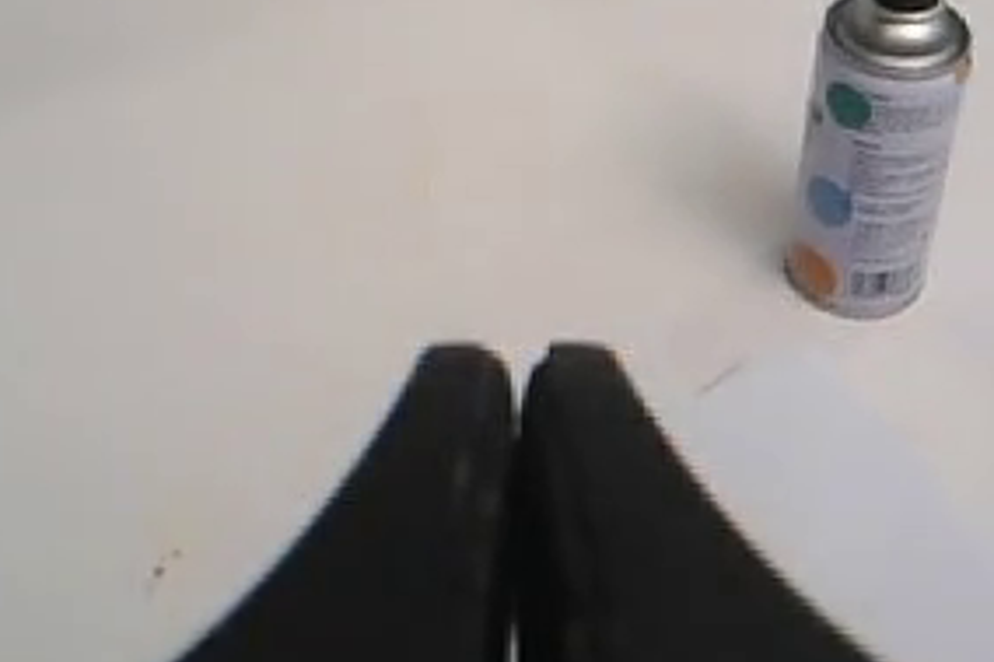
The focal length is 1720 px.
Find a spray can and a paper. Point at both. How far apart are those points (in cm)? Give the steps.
Spray can: at (880, 152), depth ≈ 69.4 cm
Paper: at (915, 621), depth ≈ 63.1 cm
Offset across the image ≈ 16.8 cm
Depth offset = 69.4 - 63.1 = 6.3 cm
Distance = √(offset across the image² + depth offset²) = √(16.8² + 6.3²) = 17.9 cm
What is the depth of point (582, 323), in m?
0.759
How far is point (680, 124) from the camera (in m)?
0.868
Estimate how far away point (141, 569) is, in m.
0.662
